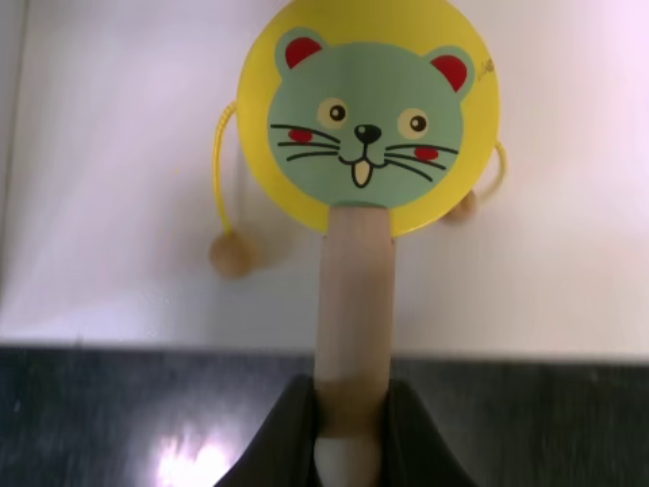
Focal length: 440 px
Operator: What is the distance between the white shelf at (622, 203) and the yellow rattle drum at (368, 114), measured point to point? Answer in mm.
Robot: approx. 196 millimeters
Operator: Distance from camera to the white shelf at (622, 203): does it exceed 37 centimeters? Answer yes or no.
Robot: no
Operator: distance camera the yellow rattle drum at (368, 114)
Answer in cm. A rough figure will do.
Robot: approx. 9 centimeters
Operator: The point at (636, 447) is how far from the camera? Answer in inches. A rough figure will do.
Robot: approx. 8 inches
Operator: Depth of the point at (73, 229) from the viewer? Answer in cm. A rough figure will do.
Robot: approx. 20 centimeters
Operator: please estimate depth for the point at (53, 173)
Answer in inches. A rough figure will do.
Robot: approx. 8 inches
